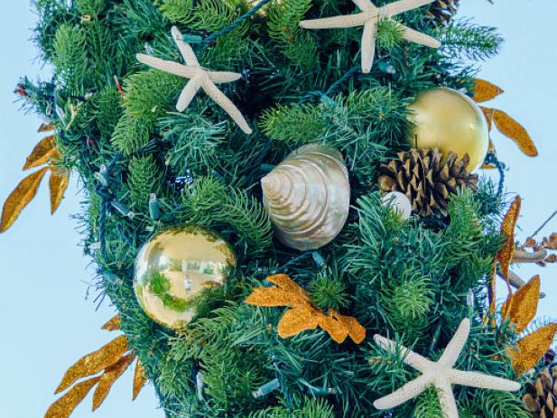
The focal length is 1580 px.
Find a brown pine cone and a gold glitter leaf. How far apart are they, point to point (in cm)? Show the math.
Brown pine cone: pixel (427, 179), depth ≈ 122.9 cm
Gold glitter leaf: pixel (302, 311), depth ≈ 116.3 cm
Difference in the image plane ≈ 14.1 cm
Depth difference = 122.9 − 116.3 = 6.6 cm
Total distance = √(difference in the image plane² + depth difference²) = √(14.1² + 6.6²) = 15.6 cm
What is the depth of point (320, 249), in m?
1.232
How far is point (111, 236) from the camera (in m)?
1.307
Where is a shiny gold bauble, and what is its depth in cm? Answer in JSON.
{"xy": [181, 273], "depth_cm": 119.8}
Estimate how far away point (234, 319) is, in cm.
118.9
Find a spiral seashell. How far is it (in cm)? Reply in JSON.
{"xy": [308, 196], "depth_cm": 118.3}
